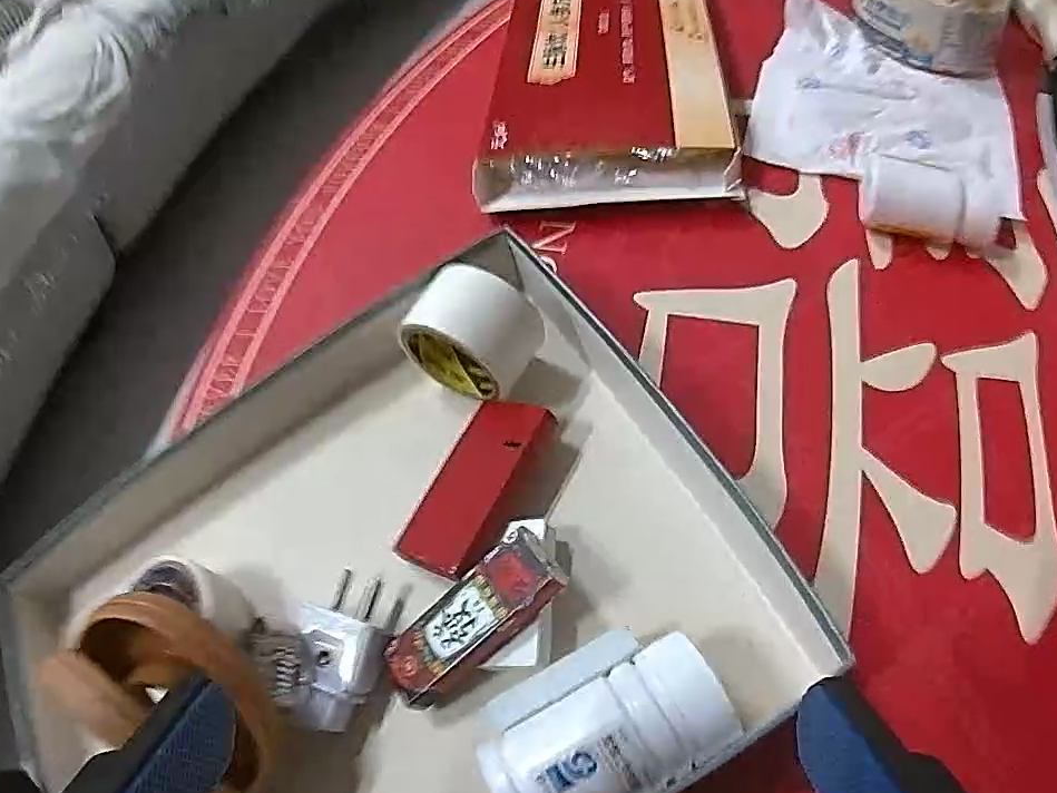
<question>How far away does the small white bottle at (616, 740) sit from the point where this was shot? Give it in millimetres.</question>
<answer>172mm</answer>
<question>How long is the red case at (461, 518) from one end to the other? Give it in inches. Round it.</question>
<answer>3in</answer>
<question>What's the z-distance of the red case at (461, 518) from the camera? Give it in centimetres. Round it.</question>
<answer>23cm</answer>
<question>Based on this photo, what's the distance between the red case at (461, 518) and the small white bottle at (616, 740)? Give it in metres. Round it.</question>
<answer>0.09m</answer>
